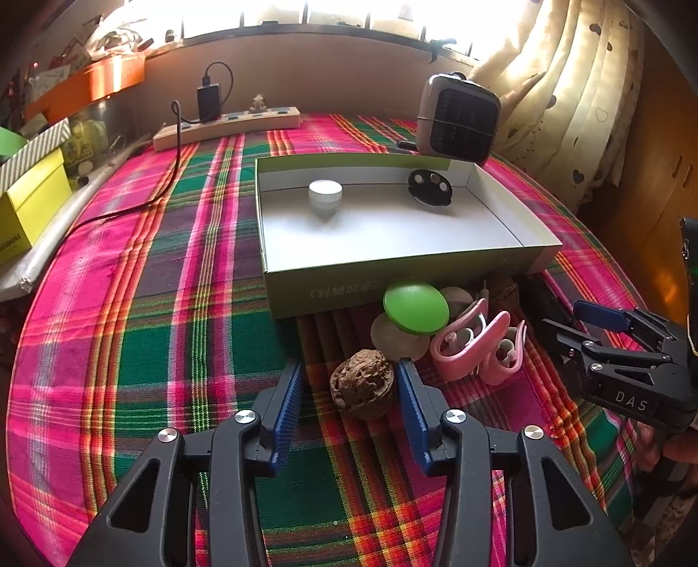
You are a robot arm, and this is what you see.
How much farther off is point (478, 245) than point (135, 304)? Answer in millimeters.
75 mm
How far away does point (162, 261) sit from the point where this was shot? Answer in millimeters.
161 mm
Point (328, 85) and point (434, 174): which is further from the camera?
point (328, 85)
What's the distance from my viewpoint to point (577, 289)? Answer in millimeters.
202 mm
